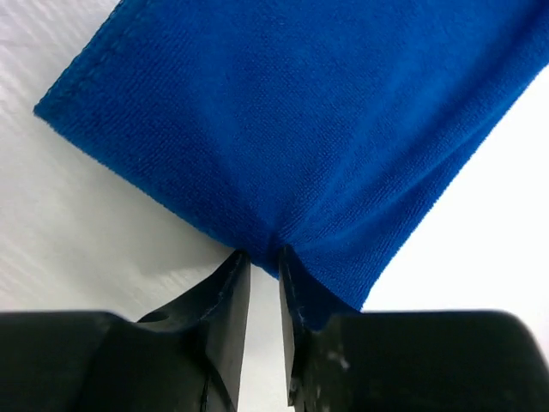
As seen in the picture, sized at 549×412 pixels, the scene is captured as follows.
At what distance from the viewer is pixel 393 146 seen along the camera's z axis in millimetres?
147

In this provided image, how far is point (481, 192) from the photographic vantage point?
188 mm

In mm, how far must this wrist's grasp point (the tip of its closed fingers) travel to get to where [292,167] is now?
40

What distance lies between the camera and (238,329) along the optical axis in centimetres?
10.2

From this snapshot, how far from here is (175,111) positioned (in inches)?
4.43

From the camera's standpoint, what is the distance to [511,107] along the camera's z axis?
16.0 centimetres

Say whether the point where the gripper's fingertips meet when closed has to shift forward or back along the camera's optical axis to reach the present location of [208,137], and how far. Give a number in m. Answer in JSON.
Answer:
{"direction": "back", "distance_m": 0.029}

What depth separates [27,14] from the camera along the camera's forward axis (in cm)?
9.3

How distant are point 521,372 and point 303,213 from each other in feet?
0.368

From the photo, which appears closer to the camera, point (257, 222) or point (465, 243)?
point (257, 222)

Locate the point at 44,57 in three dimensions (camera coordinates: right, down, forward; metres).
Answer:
(-0.068, -0.044, 0.098)

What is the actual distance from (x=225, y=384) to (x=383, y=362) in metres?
0.055

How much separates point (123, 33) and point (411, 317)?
11.0 cm

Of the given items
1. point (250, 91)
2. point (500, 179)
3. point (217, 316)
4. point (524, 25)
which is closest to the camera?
point (217, 316)

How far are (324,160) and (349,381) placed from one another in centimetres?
11.4

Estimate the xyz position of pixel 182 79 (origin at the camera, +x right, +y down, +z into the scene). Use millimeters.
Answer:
(-31, -42, 110)

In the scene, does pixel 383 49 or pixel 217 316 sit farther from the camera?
pixel 383 49

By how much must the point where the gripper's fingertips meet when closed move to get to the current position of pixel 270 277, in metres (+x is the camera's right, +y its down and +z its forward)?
(0.003, 0.013, 0.011)

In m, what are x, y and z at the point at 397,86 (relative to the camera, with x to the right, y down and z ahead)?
(0.049, -0.050, 0.137)

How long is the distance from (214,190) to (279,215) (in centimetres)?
2.9

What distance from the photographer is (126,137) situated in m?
0.109

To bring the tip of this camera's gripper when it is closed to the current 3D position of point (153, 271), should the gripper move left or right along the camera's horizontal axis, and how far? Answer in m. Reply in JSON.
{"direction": "left", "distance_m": 0.045}

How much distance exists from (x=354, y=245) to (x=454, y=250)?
0.081m

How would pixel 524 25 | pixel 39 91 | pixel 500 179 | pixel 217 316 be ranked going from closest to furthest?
pixel 217 316
pixel 39 91
pixel 524 25
pixel 500 179

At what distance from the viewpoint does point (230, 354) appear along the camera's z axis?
0.083 meters

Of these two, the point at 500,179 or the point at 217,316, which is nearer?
the point at 217,316

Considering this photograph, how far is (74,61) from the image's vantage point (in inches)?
3.91
